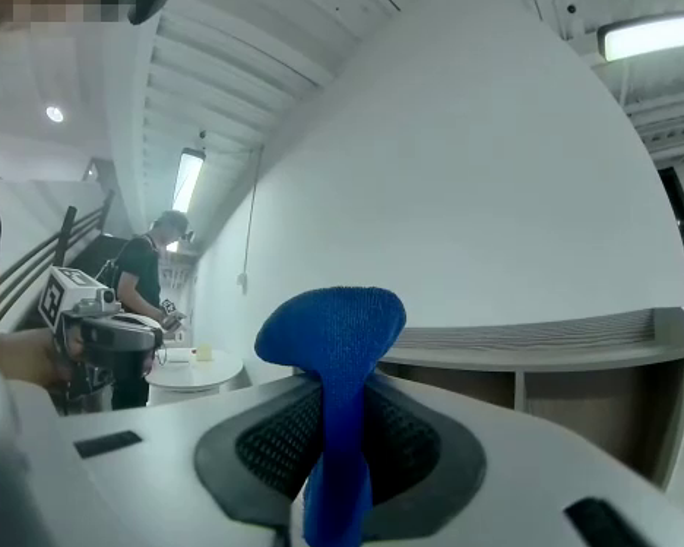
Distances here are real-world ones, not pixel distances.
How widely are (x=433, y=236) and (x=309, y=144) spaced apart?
0.988 m

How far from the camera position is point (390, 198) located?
0.659 metres

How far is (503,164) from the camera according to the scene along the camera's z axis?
40.8 cm

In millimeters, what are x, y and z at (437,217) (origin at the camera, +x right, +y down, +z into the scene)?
(248, -146, 531)

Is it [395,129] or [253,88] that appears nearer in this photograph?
[395,129]

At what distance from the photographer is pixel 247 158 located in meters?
2.032

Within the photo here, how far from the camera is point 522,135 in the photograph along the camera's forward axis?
1.217 feet

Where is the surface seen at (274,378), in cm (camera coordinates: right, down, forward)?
(-36.3, 55.5, 108.3)

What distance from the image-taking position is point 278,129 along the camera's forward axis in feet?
5.362

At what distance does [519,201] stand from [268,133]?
2.037 m

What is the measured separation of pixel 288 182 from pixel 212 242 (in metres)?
2.439

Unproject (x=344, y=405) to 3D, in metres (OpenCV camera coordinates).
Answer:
(0.001, 0.062, 0.094)

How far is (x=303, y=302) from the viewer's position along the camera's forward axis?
110 mm

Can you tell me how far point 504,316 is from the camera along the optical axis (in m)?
0.383

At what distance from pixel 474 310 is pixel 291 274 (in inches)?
32.67

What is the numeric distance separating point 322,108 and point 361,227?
0.915 meters

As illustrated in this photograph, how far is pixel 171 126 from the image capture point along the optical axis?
145.2cm

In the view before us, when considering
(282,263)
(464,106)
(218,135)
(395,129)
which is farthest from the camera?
(218,135)

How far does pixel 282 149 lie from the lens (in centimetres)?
144.4

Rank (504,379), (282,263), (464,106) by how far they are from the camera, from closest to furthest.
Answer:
(504,379) → (464,106) → (282,263)

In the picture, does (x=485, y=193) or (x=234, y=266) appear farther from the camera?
(x=234, y=266)

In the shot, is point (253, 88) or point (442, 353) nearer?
point (442, 353)

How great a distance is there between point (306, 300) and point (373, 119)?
0.926m
